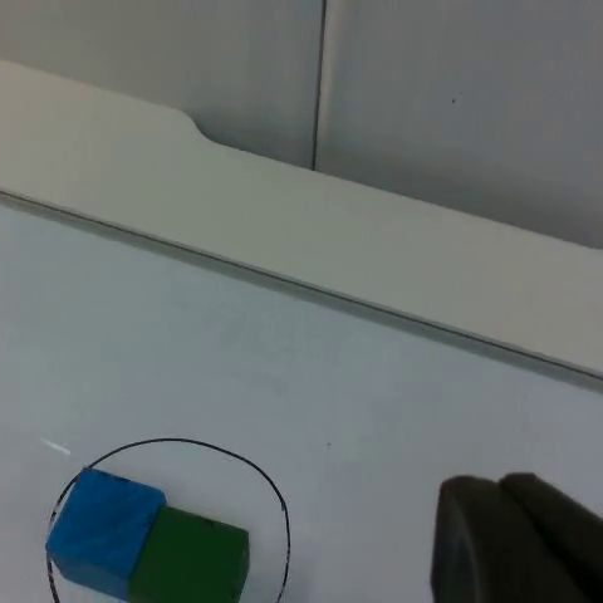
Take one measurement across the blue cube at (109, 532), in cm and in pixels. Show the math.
True size ≈ 4.8 cm
Opposite edges: (61, 513), (142, 546)
Apparent size = √((142 − 61)² + (546 − 513)²) = 87 px
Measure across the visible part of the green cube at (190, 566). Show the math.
True size ≈ 5.5 cm
Opposite edges: (142, 552), (244, 583)
Apparent size = √((244 − 142)² + (583 − 552)²) = 107 px
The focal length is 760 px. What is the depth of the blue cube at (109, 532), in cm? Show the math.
Distance from the camera = focal length × true size ÷ apparent size = 760 × 4.8 ÷ 87 = 41.9 cm
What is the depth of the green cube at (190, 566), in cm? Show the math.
Distance from the camera = focal length × true size ÷ apparent size = 760 × 5.5 ÷ 107 = 39.1 cm
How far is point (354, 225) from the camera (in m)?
0.608
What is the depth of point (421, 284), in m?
0.565
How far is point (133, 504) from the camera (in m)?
0.410
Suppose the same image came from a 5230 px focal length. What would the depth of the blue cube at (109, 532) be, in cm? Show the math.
Distance from the camera = focal length × true size ÷ apparent size = 5230 × 4.8 ÷ 87 = 288.6 cm
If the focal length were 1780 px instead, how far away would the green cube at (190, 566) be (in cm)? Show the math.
Distance from the camera = focal length × true size ÷ apparent size = 1780 × 5.5 ÷ 107 = 91.5 cm
